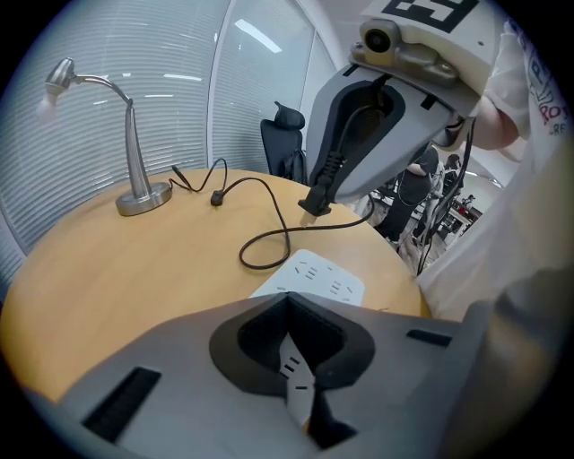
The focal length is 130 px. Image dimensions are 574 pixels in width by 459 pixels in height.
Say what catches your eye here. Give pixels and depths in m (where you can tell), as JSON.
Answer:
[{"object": "black plug", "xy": [317, 203], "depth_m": 0.091}, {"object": "white power strip", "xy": [318, 276]}]

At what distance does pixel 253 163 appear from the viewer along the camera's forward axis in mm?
1059

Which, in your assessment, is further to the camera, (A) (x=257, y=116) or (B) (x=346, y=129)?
(A) (x=257, y=116)

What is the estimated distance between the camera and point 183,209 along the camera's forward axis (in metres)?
0.248

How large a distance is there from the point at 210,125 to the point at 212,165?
233mm

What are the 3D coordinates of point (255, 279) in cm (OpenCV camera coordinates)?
(-3.6, 6.0, 14.8)

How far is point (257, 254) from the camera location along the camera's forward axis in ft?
0.591

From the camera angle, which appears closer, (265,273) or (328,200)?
(328,200)

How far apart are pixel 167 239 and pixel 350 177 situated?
0.820 ft

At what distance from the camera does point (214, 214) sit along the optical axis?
0.248 meters

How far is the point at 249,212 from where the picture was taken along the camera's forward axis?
27.6 centimetres

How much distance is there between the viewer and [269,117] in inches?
37.15

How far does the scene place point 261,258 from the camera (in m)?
0.174

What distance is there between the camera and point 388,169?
0.064 metres

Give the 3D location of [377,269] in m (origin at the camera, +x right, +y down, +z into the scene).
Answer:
(0.146, 0.068, 0.189)

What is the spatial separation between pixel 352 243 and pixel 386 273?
81 millimetres

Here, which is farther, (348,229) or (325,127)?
(348,229)

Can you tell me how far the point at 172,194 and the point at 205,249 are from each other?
270mm
